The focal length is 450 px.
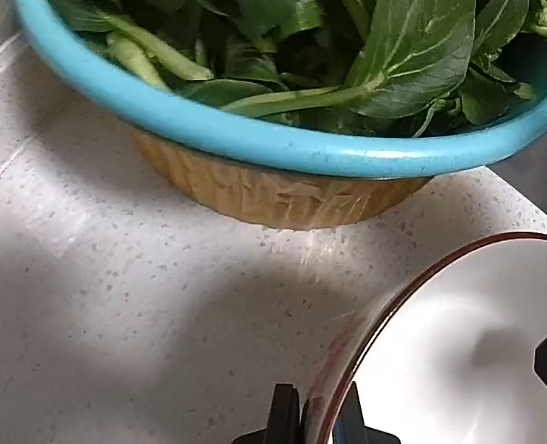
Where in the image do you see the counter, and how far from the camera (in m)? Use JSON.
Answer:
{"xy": [5, 327], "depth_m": 0.225}

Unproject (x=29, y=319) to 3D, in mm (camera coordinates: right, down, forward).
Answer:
(-142, 50, 227)

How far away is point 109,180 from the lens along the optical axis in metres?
0.269

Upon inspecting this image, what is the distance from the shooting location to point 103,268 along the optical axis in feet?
0.799

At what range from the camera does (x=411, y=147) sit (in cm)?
13.0

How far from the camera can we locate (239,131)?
124 millimetres

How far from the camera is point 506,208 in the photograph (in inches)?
10.82

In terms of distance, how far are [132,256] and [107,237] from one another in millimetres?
21

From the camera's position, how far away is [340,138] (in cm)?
12.7

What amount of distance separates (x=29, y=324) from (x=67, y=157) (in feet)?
0.368

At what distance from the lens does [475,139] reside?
0.443 feet

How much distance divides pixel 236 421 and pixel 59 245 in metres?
0.147

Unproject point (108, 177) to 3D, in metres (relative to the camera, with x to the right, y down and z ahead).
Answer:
(-0.104, -0.030, 0.270)

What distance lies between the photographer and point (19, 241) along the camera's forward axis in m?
0.249

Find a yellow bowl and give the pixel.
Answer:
[281,196]

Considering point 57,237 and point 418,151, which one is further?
point 57,237

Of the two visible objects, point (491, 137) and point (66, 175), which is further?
point (66, 175)

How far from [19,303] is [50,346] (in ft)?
0.115

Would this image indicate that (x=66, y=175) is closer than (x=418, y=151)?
No
